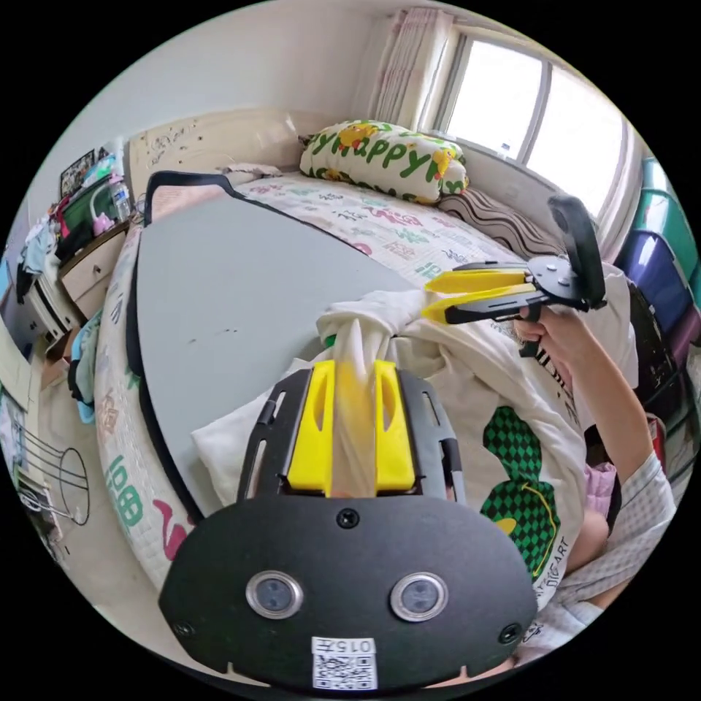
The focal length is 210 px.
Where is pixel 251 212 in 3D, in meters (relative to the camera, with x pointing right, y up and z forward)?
(-0.311, 0.446, 0.495)

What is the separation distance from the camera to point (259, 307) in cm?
24.8

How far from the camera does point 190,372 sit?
0.180m

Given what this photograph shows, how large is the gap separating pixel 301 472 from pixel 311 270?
312 millimetres

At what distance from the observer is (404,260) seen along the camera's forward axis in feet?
1.348

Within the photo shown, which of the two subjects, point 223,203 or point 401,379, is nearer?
point 401,379

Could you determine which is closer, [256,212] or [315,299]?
[315,299]

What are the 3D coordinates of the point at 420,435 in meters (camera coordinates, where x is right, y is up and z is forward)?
(0.027, -0.031, 0.075)

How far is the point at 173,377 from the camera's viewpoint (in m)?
0.172

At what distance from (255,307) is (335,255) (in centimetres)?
19.3

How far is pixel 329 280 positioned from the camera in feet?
0.982

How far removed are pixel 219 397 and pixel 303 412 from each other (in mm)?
137

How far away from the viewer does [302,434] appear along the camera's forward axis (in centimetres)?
7.7

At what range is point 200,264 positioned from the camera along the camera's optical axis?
0.301 meters

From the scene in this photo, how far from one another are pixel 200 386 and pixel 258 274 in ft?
0.657

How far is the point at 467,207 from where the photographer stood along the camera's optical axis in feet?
2.740

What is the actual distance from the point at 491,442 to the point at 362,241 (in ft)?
1.519

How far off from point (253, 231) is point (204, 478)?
501 mm

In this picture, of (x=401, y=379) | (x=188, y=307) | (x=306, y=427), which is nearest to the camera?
(x=306, y=427)

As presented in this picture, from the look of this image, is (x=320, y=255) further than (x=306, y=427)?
Yes

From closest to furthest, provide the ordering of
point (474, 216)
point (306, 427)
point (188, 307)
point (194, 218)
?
1. point (306, 427)
2. point (188, 307)
3. point (194, 218)
4. point (474, 216)

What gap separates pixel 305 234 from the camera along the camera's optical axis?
40.9 cm

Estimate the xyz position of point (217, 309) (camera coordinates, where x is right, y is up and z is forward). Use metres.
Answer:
(-0.182, 0.064, 0.237)
